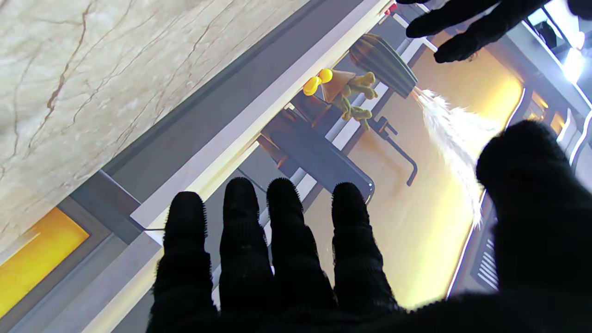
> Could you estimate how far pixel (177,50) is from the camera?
31.2 centimeters
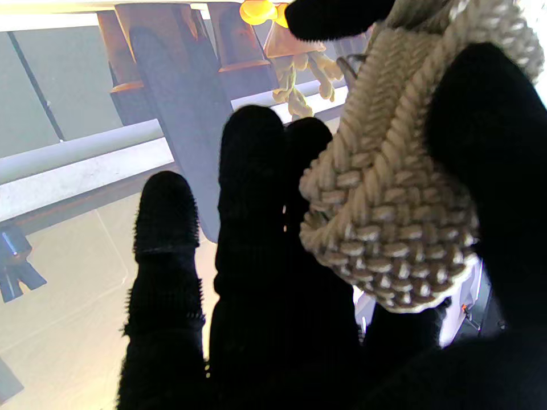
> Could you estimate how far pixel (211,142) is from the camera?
35.7 centimeters
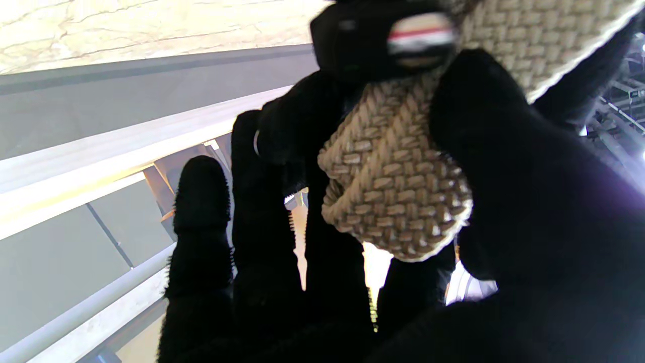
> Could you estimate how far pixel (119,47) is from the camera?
32.4 centimeters
